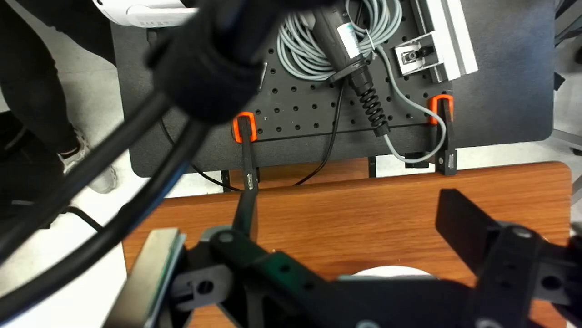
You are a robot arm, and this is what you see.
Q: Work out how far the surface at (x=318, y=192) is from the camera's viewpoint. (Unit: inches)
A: 18 inches.
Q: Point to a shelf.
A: Not found.
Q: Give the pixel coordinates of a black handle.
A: (x=328, y=43)
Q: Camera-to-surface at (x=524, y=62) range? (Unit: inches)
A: 19 inches.
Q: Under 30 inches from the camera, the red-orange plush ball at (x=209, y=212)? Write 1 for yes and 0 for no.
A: Not in the image.
